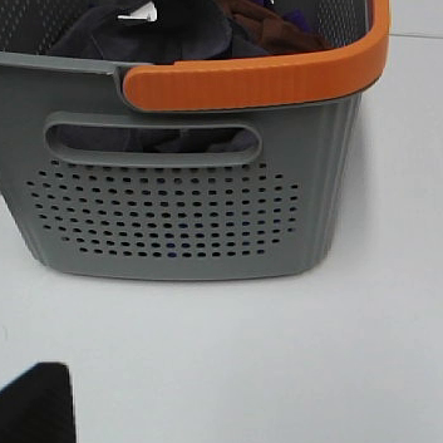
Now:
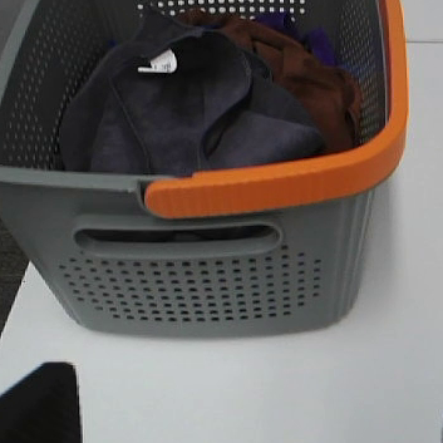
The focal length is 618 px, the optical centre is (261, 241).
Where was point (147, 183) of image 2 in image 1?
[126, 69]
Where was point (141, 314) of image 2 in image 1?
[109, 246]
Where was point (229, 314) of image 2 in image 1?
[201, 249]
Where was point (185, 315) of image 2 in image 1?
[155, 249]
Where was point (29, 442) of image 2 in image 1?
on the gripper
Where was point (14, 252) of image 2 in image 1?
out of view
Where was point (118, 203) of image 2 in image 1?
[95, 96]
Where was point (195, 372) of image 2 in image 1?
[162, 314]
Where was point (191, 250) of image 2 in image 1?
[166, 159]
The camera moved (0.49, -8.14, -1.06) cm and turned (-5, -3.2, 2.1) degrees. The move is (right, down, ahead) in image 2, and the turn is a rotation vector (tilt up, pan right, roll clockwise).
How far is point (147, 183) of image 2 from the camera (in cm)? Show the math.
In image 1: (126, 69)
Lens distortion: small
Corrected for the turn = (126, 69) rotated by (5, 3.2, -2.1) degrees = (151, 16)
Disparity in y = 16 - 183 = -167 px
Pixels from centre = 16 - 241 = -225 px
Depth = (focal length * move down - pixels from centre * move ahead) / disparity = (618 * (-8.14) - (-225) * (-1.06)) / (-167) = (-5030.52 - 238.5) / (-167) = -5269.02 / (-167) = 31.6 cm
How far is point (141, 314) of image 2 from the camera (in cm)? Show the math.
In image 1: (109, 246)
Lens distortion: small
Corrected for the turn = (109, 246) rotated by (5, 3.2, -2.1) degrees = (144, 197)
Disparity in y = 197 - 314 = -117 px
Pixels from centre = 197 - 241 = -44 px
Depth = (focal length * move down - pixels from centre * move ahead) / disparity = (618 * (-8.14) - (-44) * (-1.06)) / (-117) = (-5030.52 - 46.64) / (-117) = -5077.16 / (-117) = 43.4 cm
